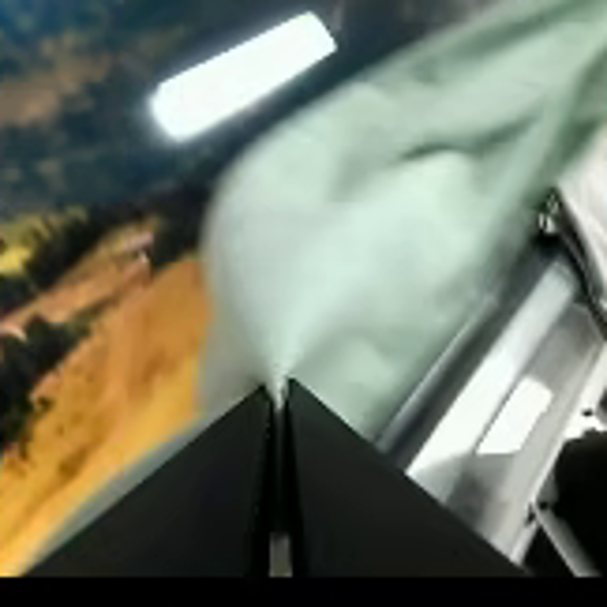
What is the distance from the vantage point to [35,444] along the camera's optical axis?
481mm

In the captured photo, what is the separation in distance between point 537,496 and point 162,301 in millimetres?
351

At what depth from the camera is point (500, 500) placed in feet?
2.352

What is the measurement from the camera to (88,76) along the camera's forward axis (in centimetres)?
60.6

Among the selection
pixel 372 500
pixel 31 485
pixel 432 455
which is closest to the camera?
pixel 372 500

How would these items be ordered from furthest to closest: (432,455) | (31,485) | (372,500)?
(432,455), (31,485), (372,500)

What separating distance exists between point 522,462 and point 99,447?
1.278 feet

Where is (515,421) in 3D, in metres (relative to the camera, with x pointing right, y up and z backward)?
(0.179, -0.100, -0.772)

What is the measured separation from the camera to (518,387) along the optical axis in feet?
2.605

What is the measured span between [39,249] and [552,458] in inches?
18.05

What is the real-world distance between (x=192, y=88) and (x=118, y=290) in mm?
193

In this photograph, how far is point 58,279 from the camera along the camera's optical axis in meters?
0.529

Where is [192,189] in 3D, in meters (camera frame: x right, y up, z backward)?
(-0.077, 0.080, -0.628)

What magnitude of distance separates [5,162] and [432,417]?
37.0cm

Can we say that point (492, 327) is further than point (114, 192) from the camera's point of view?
Yes

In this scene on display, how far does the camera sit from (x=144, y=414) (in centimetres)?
53.1

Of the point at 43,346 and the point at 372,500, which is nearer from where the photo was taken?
the point at 372,500

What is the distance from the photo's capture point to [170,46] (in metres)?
0.666

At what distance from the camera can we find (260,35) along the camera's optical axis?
74.0 cm

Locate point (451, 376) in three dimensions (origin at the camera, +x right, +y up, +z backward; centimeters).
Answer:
(12.0, -6.0, -74.1)

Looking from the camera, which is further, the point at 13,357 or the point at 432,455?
the point at 432,455

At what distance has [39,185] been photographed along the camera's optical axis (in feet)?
1.795

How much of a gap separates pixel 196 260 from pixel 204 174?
7.4 cm
